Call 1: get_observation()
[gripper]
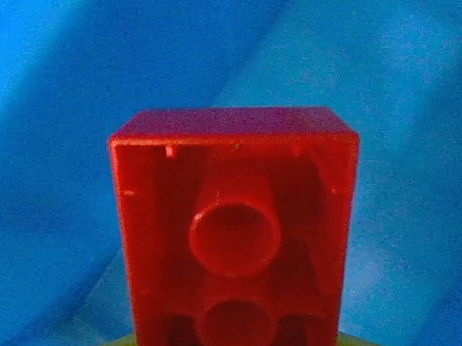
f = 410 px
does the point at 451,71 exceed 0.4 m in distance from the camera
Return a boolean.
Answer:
false
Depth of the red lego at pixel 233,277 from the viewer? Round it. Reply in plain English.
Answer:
Roughly 0.05 m.
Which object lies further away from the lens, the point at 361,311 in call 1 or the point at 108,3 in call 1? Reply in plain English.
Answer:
The point at 361,311 in call 1, I'd say.
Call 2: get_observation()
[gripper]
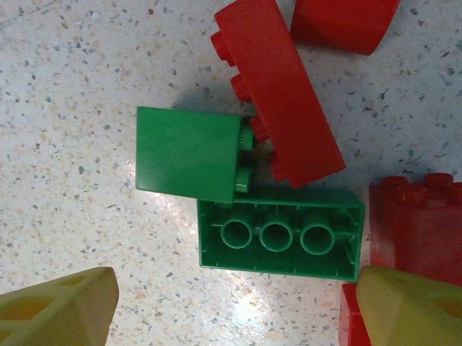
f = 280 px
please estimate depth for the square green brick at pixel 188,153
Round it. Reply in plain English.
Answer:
I'd estimate 0.10 m.
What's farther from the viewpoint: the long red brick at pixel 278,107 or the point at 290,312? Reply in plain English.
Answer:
I'd go with the point at 290,312.
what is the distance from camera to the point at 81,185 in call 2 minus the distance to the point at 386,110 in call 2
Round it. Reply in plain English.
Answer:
Approximately 0.04 m.
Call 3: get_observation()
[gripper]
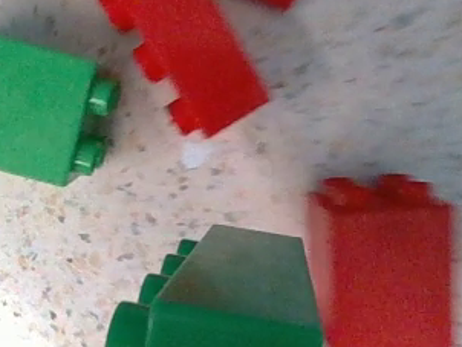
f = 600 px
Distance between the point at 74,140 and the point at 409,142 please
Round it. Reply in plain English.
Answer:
~0.10 m
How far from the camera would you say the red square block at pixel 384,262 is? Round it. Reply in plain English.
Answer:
It's 0.15 m away.
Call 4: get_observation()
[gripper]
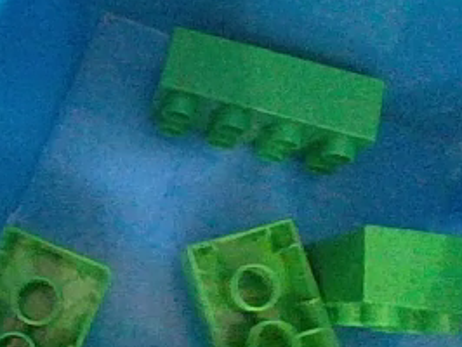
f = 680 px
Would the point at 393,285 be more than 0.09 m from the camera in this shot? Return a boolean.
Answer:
true
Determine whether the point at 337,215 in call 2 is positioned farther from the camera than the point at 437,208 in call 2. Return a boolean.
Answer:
true
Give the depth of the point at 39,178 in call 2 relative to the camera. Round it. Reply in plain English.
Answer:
Estimated at 0.16 m.
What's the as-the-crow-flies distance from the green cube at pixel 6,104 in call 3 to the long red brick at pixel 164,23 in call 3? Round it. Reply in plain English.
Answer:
Looks like 0.04 m.
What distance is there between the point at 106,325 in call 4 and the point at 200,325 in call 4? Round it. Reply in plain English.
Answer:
About 0.03 m.
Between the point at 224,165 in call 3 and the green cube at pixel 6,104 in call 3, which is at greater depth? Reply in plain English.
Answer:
The point at 224,165 in call 3 is farther.
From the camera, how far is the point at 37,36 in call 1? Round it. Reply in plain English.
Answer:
Somewhere near 0.08 m.
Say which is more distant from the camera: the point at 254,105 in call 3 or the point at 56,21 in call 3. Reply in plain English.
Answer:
Probably the point at 56,21 in call 3.
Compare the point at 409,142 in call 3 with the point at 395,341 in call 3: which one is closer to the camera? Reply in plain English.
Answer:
It looks like the point at 395,341 in call 3 is nearer.
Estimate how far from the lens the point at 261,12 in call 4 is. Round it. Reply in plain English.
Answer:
It's roughly 0.19 m from the lens.
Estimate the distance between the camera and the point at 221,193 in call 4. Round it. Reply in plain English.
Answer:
It's roughly 0.22 m from the lens.
